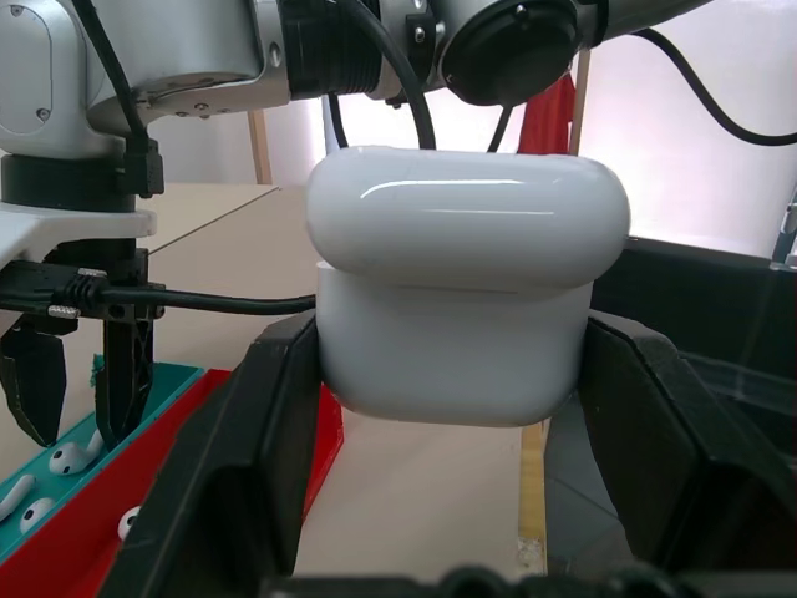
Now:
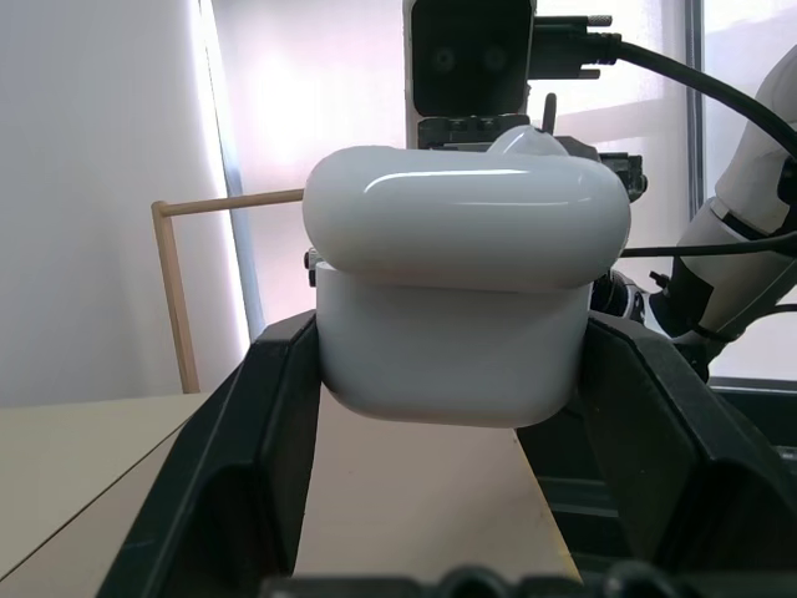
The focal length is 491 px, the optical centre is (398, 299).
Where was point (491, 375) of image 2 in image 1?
moved
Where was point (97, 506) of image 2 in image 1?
[169, 246]
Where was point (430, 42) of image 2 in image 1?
out of view
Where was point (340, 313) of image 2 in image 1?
moved
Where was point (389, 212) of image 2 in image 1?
moved
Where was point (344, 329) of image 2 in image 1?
moved
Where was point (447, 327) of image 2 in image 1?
moved
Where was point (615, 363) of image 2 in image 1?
on the gripper
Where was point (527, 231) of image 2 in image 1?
moved
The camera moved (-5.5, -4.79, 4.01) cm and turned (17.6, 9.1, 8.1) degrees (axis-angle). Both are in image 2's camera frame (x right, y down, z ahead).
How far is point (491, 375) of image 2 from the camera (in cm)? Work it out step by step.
Match in image 1: it moved, so can't triangulate
Estimated depth ≈ 8.8 cm
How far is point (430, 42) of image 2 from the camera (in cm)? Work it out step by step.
Match in image 1: out of view, so can't triangulate
Estimated depth ≈ 16.3 cm
